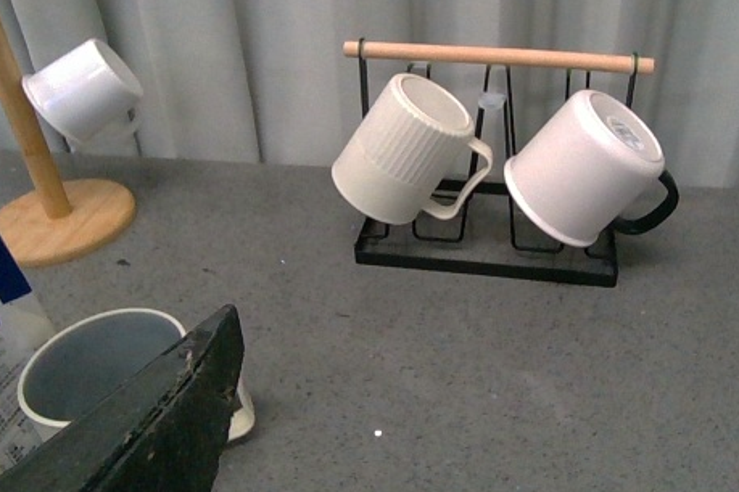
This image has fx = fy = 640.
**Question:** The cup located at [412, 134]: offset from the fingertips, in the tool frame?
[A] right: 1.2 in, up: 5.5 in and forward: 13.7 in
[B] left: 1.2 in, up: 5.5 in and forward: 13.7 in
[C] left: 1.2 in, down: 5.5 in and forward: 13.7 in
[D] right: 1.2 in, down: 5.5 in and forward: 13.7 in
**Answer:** [C]

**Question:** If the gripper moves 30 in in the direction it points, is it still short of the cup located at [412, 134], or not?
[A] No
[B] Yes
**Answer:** [A]

